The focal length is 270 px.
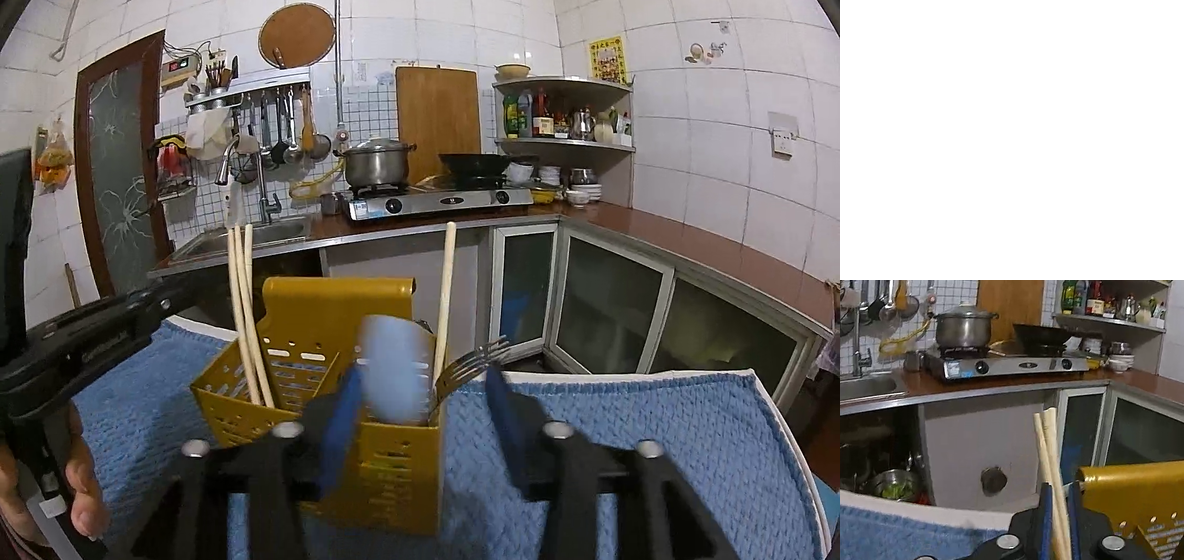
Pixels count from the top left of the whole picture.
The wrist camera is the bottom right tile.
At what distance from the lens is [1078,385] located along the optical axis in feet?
3.860

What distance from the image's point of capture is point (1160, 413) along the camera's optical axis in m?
1.032

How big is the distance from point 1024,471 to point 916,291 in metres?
1.058

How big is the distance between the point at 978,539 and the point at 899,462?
1044 mm

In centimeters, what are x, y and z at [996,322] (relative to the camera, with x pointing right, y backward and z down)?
(-10.4, -145.2, -54.6)

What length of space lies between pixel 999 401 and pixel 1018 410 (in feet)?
0.346

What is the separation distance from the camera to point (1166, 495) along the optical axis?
6.83 inches

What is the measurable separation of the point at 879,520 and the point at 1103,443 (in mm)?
1238

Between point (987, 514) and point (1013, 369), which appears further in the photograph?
point (1013, 369)

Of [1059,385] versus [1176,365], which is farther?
[1176,365]

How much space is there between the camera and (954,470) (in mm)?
1061

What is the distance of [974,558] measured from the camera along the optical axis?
0.072 meters

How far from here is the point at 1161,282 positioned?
1326mm

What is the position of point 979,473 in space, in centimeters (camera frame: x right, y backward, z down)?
(-14.4, -114.3, 22.6)

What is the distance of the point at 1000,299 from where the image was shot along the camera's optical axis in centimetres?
142.1

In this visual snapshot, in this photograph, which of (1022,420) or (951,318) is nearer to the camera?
(951,318)

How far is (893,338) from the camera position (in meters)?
1.211

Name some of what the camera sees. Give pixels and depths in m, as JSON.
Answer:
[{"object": "worktop", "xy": [922, 384], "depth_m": 0.976}]
